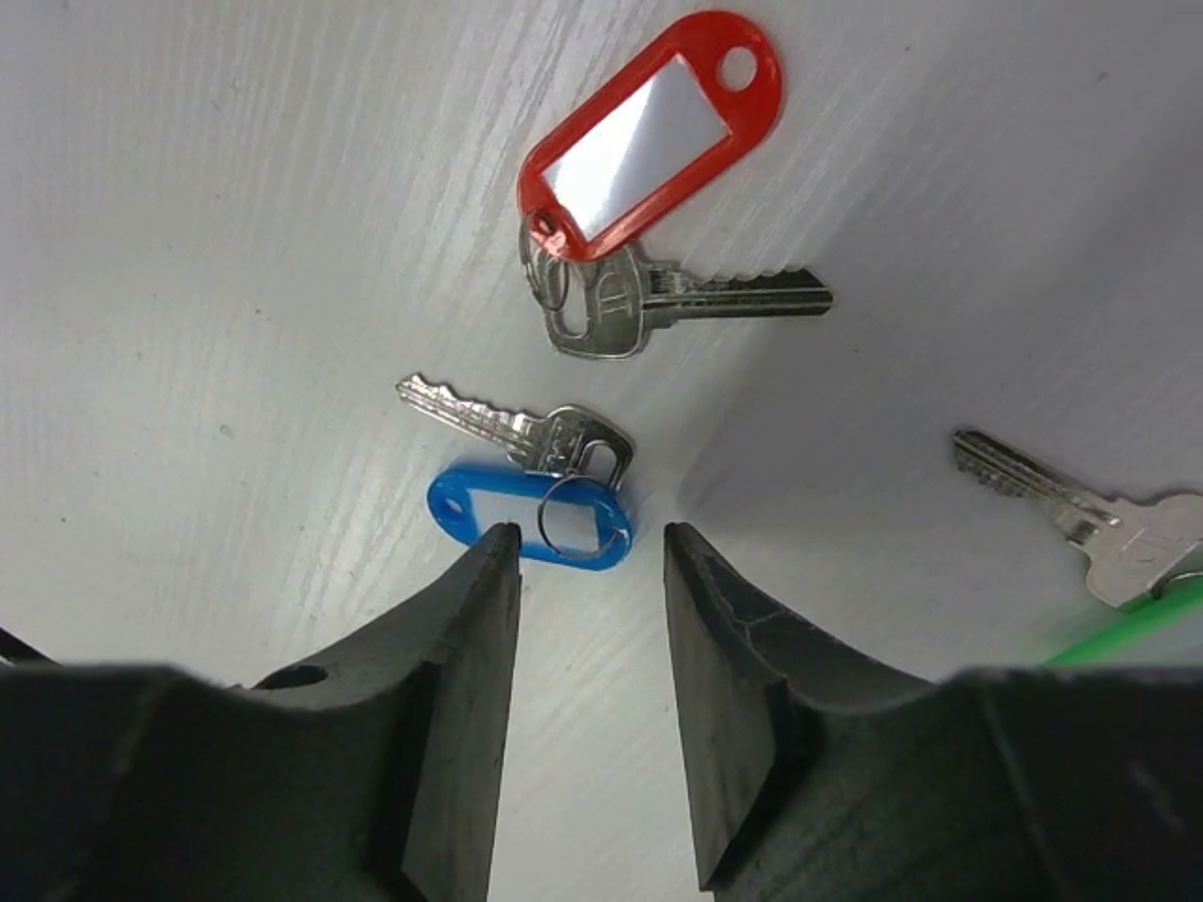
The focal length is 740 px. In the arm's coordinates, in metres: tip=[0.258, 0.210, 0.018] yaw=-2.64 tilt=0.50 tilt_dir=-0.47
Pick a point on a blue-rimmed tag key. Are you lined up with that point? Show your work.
Blue-rimmed tag key: at (574, 525)
Going straight down, the gripper lands at: (604, 513)
Offset right in the image ≈ -0.007 m
Offset up in the image ≈ -0.005 m
Image right, in the arm's axes = (cos(yaw), sin(yaw)) = (cos(-2.64), sin(-2.64)) = (-0.877, -0.481)
Image up, in the arm's axes = (-sin(yaw), cos(yaw)) = (0.481, -0.877)
Move = offset right × image right + offset up × image up = -0.007 × (-0.877, -0.481) + (-0.005) × (0.481, -0.877) = (0.004, 0.008) m
New position = tip + move = (0.258, 0.210) + (0.004, 0.008) = (0.262, 0.218) m
Length of the move = √(0.004² + 0.008²) = 0.009 m
Lined up (within 0.02 m)? 0.009 < 0.02, so yes
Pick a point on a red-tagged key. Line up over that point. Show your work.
Red-tagged key: at (690, 104)
Going straight down, the gripper lands at: (604, 513)
Offset right in the image ≈ 0.014 m
Offset up in the image ≈ 0.080 m
Image right, in the arm's axes = (cos(yaw), sin(yaw)) = (cos(-2.64), sin(-2.64)) = (-0.877, -0.481)
Image up, in the arm's axes = (-sin(yaw), cos(yaw)) = (0.481, -0.877)
Move = offset right × image right + offset up × image up = 0.014 × (-0.877, -0.481) + 0.080 × (0.481, -0.877) = (0.026, -0.077) m
New position = tip + move = (0.258, 0.210) + (0.026, -0.077) = (0.284, 0.133) m
Length of the move = √(0.026² + (-0.077)²) = 0.081 m
Already lined up (within 0.02 m)? 0.081 ≥ 0.02, so no
